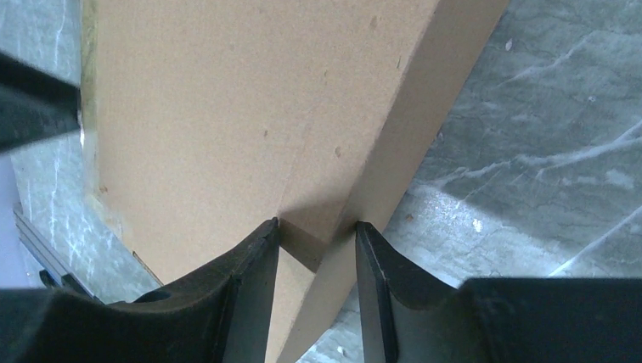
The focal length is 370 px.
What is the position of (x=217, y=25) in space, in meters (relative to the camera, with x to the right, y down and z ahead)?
(-0.039, -0.059, 0.142)

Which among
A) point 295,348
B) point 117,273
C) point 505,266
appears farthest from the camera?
point 117,273

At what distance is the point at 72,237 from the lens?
0.512 meters

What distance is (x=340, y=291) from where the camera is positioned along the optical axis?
7.36 inches

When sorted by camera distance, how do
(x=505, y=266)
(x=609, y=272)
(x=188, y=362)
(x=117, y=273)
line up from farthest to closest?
(x=117, y=273) → (x=505, y=266) → (x=609, y=272) → (x=188, y=362)

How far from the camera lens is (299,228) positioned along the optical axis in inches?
5.52

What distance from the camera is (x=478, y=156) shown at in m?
0.153

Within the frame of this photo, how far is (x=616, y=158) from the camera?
0.408 feet

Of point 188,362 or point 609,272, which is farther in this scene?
point 609,272

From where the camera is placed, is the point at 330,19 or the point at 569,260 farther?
the point at 569,260

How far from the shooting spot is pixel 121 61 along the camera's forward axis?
0.187 m

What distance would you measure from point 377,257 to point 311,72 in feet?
0.207

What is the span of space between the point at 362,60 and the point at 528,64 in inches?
2.74

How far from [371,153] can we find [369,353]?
58mm

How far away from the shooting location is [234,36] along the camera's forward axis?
0.138 meters

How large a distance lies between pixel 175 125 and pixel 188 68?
3.0 centimetres

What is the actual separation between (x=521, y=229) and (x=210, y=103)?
140mm

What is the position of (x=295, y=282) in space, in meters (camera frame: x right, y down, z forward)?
(-0.010, 0.041, 0.150)

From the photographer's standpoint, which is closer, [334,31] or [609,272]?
[334,31]

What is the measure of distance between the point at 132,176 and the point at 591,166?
22.0 centimetres

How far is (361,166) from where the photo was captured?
0.118m

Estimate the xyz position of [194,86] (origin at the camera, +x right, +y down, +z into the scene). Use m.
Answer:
(-0.054, -0.041, 0.158)

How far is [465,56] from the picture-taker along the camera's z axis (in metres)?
0.132
